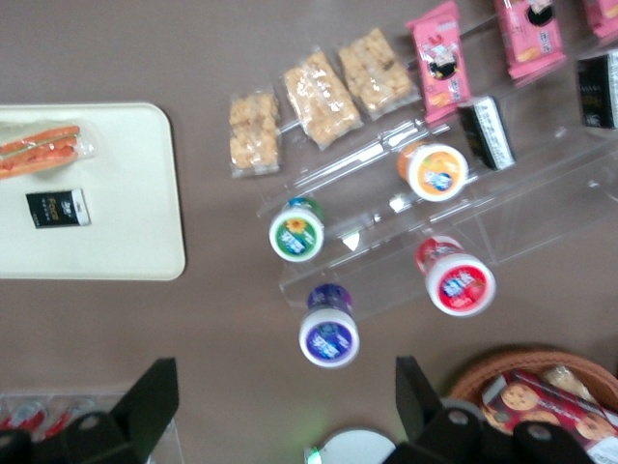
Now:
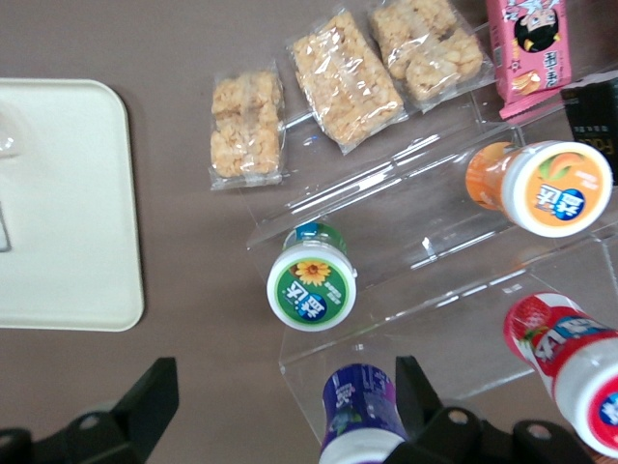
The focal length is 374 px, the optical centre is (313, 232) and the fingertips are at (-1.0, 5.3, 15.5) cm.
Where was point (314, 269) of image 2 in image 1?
[297, 223]
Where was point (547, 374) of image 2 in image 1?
[426, 276]
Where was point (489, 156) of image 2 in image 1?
[408, 151]
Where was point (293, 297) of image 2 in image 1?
[285, 240]
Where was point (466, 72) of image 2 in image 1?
[400, 94]
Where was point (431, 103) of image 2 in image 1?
[377, 115]
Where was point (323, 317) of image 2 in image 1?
[303, 252]
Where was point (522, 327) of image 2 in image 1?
[423, 255]
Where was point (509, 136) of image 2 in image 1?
[427, 137]
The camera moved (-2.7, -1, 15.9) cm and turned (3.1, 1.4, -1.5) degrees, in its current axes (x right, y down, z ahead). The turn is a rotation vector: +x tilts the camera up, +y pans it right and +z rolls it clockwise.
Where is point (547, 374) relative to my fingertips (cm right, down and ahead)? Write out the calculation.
In image 1: (426, 276)
Lens distortion: small
Corrected for the turn = (426, 276) rotated by (-3.1, -1.4, 1.5) degrees = (416, 299)
Disparity in x = 416 - 547 = -131 px
Pixels from centre = 416 - 313 = 103 px
Depth = (focal length * move right - pixels from centre * move ahead) / disparity = (374 * (-2.7) - 103 * 15.9) / (-131) = (-1009.8 - 1637.7) / (-131) = -2647.5 / (-131) = 20.2 cm
Right of the camera: about 12.9 cm
Down from the camera: about 7.8 cm
Offset = (right, down, depth) - fingertips = (12.9, 7.8, 20.2) - (-1.0, 5.3, 15.5) = (13.9, 2.5, 4.7) cm
Between the fingers? no
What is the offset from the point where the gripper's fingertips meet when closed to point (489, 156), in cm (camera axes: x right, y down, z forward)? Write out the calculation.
In image 1: (408, 151)
Lens distortion: small
Corrected for the turn = (408, 151) rotated by (-3.1, -1.4, 1.5) degrees = (399, 175)
Disparity in x = 399 - 489 = -90 px
Pixels from centre = 399 - 313 = 86 px
Depth = (focal length * move right - pixels from centre * move ahead) / disparity = (374 * (-2.7) - 86 * 15.9) / (-90) = (-1009.8 - 1367.4) / (-90) = -2377.2 / (-90) = 26.4 cm
Right of the camera: about 12.5 cm
Down from the camera: about -5.5 cm
Offset = (right, down, depth) - fingertips = (12.5, -5.5, 26.4) - (-1.0, 5.3, 15.5) = (13.5, -10.8, 10.9) cm
Between the fingers? no
